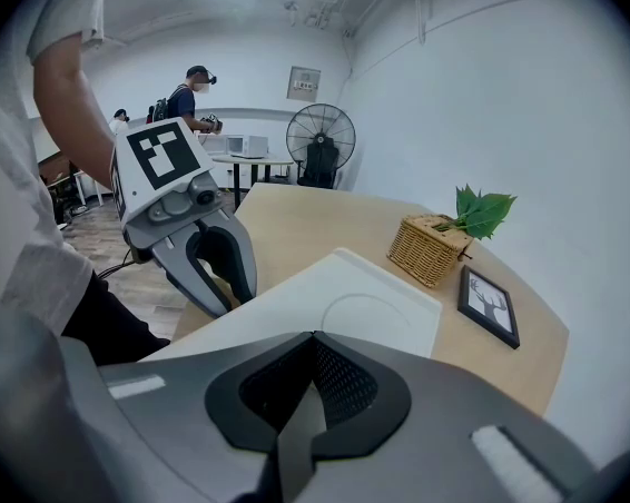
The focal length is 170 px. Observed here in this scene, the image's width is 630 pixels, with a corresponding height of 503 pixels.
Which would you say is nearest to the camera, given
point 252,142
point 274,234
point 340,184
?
point 274,234

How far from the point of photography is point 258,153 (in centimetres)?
166.7

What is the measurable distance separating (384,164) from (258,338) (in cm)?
164.1

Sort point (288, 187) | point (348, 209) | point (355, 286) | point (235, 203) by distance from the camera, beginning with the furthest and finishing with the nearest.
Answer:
point (235, 203), point (288, 187), point (348, 209), point (355, 286)

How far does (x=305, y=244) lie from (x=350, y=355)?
0.292 metres

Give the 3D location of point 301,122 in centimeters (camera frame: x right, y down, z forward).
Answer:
(-17.9, -163.1, 182.4)

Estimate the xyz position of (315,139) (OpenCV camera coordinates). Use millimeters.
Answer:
(5, -1480, 1984)

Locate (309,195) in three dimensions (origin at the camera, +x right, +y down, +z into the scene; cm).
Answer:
(-2.1, -23.2, 67.2)

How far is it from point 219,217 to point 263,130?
310.4 cm

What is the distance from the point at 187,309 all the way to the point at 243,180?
2.902 m

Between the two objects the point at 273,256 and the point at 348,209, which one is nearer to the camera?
the point at 273,256

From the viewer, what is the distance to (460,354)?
0.566 feet

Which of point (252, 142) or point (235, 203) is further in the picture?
point (235, 203)

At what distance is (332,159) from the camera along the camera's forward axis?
6.987 feet

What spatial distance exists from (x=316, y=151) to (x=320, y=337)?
2441mm

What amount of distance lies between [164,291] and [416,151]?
216.4 centimetres

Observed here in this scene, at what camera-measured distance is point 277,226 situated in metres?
0.403

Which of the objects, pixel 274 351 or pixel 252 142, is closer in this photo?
pixel 274 351

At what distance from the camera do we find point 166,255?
11.6 centimetres

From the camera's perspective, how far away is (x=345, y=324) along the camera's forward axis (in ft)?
0.412

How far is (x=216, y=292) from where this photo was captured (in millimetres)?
139

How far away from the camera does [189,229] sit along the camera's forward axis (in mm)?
137

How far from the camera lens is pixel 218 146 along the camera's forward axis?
1620mm
